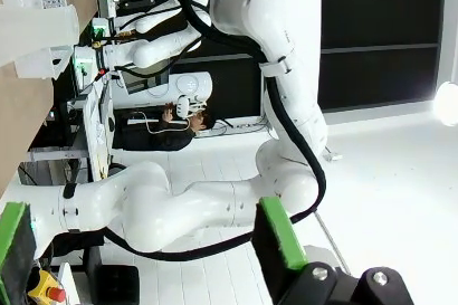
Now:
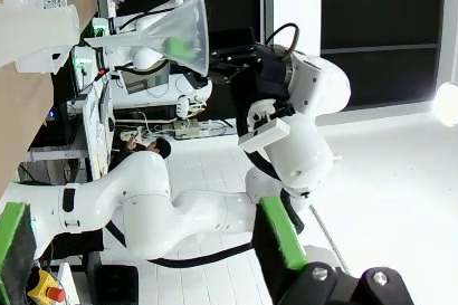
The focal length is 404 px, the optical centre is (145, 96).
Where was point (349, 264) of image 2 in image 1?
[349, 264]
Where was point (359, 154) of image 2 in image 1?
[359, 154]
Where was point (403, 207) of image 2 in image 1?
[404, 206]
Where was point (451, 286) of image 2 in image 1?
[452, 286]
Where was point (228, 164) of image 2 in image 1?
[228, 164]
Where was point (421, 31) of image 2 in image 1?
[422, 31]
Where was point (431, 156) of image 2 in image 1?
[432, 156]
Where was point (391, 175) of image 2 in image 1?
[391, 175]
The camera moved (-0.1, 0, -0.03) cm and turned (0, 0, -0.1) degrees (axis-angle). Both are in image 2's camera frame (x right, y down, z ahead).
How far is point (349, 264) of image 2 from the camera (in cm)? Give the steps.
Match in image 1: (349, 264)
Lens distortion: too large to triangulate
Estimated depth ≈ 283.9 cm
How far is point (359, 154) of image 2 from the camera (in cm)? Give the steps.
Match in image 1: (359, 154)
Lens distortion: too large to triangulate
Estimated depth ≈ 421.5 cm
